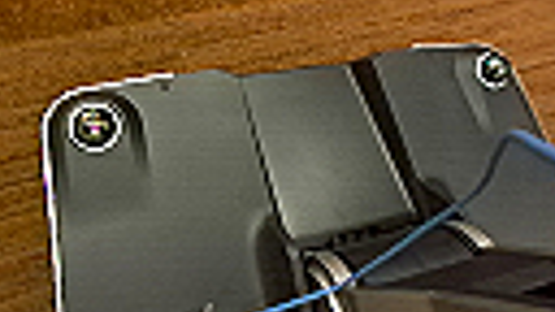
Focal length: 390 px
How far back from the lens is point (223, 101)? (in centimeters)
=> 47.5 cm
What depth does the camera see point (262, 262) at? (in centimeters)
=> 42.2 cm
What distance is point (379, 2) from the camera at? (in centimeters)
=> 91.9 cm
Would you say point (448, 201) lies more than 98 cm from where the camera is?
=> no
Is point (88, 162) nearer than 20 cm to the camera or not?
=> no
